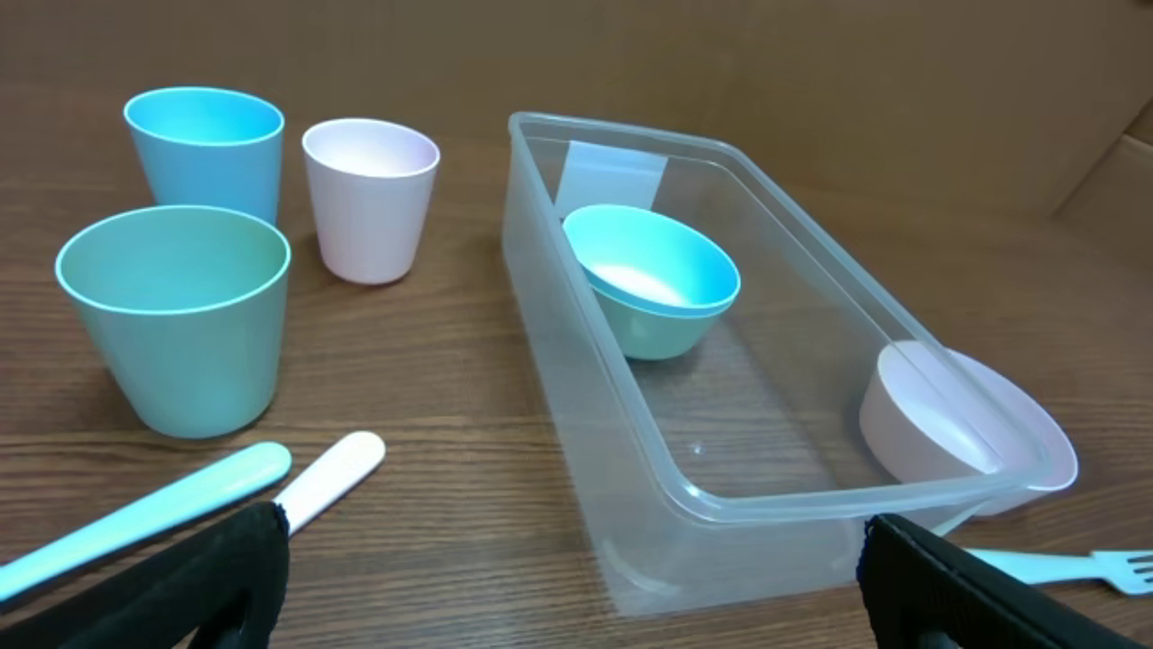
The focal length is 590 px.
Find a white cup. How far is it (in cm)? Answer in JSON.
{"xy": [370, 159], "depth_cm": 37.1}
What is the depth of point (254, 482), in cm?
24.5
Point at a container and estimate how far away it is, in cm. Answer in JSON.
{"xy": [730, 480], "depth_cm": 32.4}
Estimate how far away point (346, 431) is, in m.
0.286
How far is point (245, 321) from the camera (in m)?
0.226
